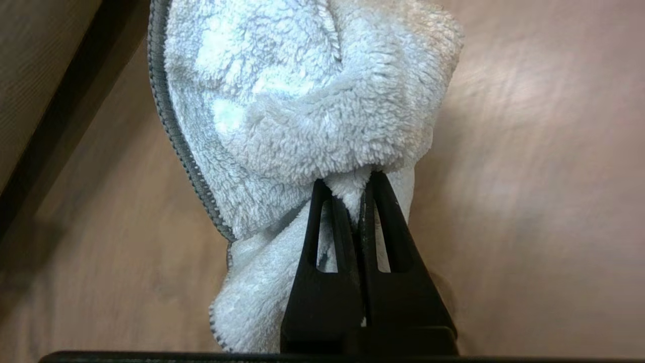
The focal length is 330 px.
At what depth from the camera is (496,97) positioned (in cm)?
18.8

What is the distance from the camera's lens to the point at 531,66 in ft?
0.595

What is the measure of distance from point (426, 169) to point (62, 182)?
28.5 cm

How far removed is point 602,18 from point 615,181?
0.292 feet

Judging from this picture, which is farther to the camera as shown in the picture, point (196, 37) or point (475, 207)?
point (475, 207)

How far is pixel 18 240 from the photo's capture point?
28.2 centimetres

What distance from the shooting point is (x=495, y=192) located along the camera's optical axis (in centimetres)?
19.7

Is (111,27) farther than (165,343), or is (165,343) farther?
(165,343)

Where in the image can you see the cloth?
(313, 100)

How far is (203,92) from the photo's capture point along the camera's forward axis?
0.102 m

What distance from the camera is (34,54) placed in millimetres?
181

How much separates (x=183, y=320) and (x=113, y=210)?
0.345 ft

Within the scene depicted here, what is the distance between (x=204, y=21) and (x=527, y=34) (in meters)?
0.176

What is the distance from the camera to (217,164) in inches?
4.26

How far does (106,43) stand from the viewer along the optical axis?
0.228 meters

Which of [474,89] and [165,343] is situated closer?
[474,89]

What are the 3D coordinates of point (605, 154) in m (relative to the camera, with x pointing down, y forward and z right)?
(-0.017, 0.179, 0.159)

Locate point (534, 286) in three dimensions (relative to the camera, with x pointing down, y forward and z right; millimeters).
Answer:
(64, 200, 131)
